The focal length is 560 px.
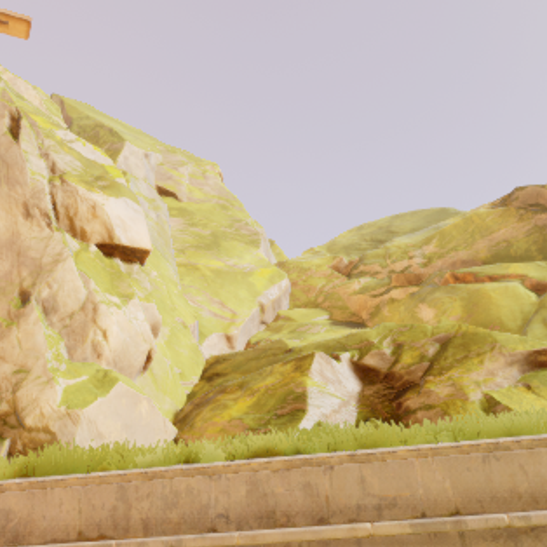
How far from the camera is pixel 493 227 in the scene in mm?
16721

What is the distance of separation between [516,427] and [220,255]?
38.8 feet

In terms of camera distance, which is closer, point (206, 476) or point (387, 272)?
point (206, 476)

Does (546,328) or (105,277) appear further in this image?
(546,328)

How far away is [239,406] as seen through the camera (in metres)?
9.33

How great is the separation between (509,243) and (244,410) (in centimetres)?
1049

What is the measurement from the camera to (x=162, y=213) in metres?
16.4

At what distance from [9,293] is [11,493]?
452cm

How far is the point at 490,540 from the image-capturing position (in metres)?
4.58

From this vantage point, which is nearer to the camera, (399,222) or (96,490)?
(96,490)

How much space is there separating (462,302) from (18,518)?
10.2 metres

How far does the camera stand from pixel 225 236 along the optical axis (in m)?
17.3

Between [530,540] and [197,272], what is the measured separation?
38.4 ft

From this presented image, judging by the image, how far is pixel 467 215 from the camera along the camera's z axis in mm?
17558

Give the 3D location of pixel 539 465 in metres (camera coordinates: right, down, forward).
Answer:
(2.17, 1.53, 4.64)

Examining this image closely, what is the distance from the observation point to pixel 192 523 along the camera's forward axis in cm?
515

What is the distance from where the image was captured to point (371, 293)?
1615 centimetres

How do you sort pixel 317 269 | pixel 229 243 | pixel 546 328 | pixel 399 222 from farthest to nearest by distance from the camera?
pixel 399 222 → pixel 317 269 → pixel 229 243 → pixel 546 328

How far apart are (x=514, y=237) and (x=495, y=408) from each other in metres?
9.55

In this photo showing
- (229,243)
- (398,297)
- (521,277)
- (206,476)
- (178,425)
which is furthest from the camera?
(229,243)

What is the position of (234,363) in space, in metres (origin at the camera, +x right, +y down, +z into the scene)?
(-0.74, 1.70, 11.42)

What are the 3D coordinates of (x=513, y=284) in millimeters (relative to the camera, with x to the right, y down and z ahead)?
(5590, 212, 12775)

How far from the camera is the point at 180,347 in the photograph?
462 inches
